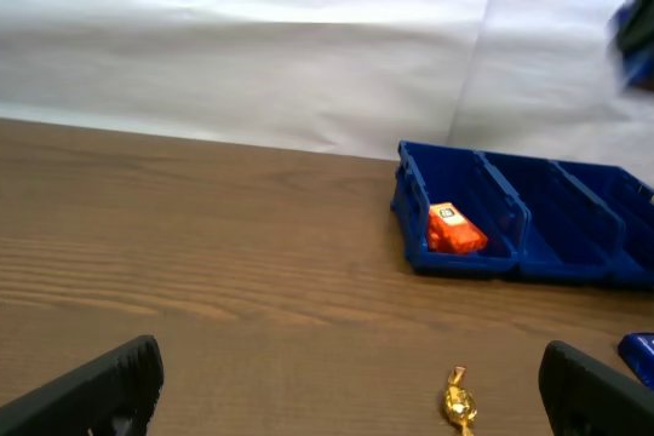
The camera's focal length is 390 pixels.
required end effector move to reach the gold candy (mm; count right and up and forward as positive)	(72, -157, 114)
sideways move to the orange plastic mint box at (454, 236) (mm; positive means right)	92
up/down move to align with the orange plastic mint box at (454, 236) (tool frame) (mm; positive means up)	-114
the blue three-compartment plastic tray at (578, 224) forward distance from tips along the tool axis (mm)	324
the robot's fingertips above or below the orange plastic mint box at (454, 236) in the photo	below
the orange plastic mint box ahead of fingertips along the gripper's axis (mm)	273
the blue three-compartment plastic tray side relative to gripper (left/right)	right
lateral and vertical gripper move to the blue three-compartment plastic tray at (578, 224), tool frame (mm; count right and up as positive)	(236, -122)
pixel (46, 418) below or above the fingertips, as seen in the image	below
